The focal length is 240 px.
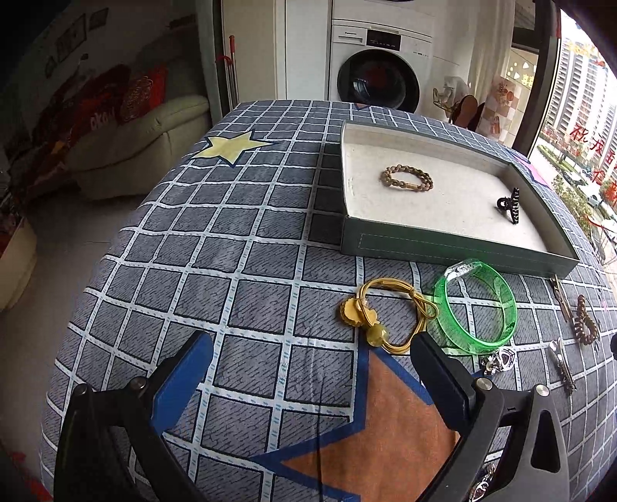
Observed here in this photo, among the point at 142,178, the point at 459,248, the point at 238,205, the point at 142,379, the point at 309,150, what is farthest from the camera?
the point at 142,178

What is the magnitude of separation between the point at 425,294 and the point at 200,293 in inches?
6.31

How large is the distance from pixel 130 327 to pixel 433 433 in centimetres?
21.4

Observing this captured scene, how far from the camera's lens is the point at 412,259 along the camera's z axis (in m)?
0.171

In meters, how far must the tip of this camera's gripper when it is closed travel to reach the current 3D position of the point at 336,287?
0.038

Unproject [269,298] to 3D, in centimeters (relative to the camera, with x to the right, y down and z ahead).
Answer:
(-2.7, 2.3, 15.3)

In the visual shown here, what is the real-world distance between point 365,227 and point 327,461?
0.469 feet

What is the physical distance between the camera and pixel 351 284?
6.38 inches

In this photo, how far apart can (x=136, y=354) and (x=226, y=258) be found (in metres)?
0.101

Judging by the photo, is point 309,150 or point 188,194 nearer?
point 188,194

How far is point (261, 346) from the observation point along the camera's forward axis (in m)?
0.134

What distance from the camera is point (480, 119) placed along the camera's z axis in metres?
0.798

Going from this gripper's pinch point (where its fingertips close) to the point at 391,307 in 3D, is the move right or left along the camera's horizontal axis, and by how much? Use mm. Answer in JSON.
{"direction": "right", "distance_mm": 54}

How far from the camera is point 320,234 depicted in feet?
0.627

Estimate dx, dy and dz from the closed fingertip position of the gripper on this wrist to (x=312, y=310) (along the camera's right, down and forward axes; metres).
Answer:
(0.001, -0.006, 0.018)

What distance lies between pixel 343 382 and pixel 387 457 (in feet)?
0.175

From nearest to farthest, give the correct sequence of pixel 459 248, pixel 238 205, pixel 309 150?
pixel 459 248 → pixel 238 205 → pixel 309 150

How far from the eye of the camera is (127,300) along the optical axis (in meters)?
0.148

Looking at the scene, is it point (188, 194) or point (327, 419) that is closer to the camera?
point (327, 419)

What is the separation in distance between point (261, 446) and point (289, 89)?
161.4 centimetres

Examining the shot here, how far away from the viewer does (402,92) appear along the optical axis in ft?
3.171

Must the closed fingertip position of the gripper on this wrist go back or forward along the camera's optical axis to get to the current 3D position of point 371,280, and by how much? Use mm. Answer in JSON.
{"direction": "forward", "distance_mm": 22}

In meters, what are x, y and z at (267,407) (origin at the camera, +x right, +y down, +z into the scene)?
(-0.024, 0.078, 0.112)

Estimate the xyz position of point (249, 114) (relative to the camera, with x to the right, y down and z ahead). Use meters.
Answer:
(-0.122, -0.295, 0.392)

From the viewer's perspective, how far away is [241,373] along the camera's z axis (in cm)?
12.3

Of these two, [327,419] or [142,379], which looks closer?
[142,379]

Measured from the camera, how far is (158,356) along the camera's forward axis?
124 millimetres
